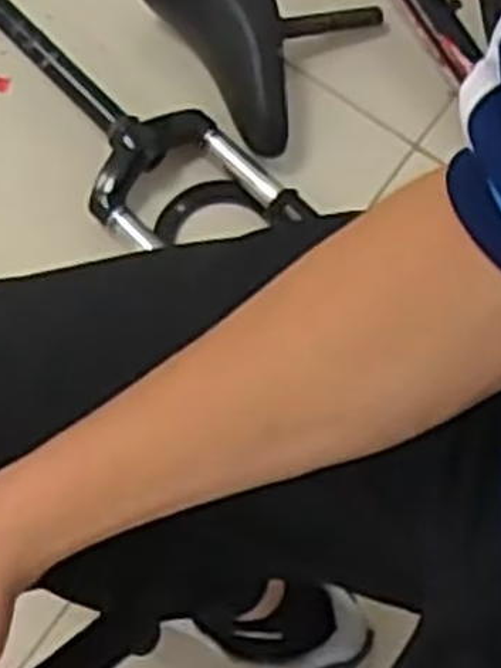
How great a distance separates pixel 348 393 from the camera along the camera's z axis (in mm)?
378

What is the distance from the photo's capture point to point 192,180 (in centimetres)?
104.0

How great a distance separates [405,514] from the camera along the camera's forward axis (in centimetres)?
46.9

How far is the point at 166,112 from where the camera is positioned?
39.84 inches

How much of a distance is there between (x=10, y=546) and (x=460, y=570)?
187mm

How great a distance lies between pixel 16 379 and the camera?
1.571 ft

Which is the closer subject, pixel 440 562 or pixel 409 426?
pixel 409 426

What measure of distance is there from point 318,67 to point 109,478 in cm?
76.4

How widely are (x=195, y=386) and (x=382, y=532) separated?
0.13 m

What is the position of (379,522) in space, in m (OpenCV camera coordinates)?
(0.053, 0.077, 0.472)

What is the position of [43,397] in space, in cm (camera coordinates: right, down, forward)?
(-9.2, 2.8, 48.2)

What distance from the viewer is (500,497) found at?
1.522ft

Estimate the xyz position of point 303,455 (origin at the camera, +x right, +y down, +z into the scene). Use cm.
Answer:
(1.8, 4.2, 39.5)

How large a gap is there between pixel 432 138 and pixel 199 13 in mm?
264

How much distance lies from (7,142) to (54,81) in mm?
75

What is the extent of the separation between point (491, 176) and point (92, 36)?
0.79 meters

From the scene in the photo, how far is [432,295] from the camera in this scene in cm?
36.7

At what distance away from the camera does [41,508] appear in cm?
39.5

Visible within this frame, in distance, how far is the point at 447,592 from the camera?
0.47 meters
